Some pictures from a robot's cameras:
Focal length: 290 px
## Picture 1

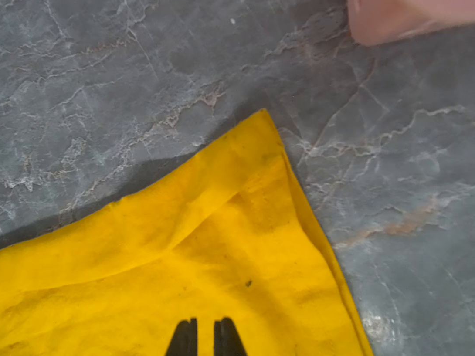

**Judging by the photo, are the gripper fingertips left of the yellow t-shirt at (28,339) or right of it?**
Right

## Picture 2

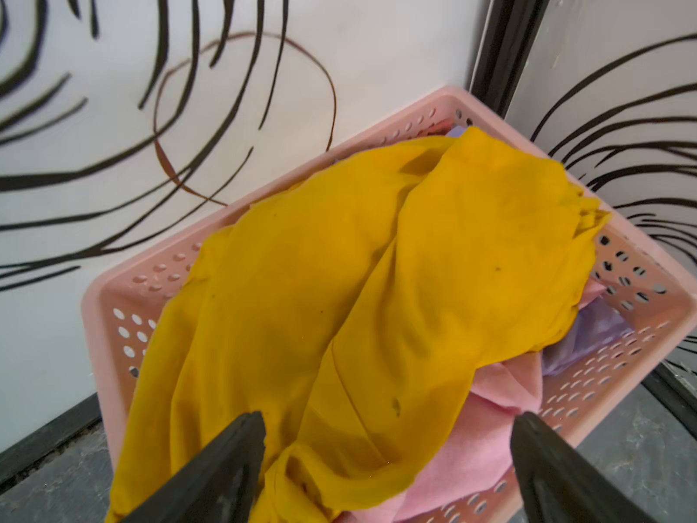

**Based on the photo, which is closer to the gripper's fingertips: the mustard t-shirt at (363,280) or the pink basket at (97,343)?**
The mustard t-shirt

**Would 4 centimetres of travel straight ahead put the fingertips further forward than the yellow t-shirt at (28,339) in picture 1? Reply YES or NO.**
NO

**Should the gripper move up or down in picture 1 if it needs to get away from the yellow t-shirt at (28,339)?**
Up

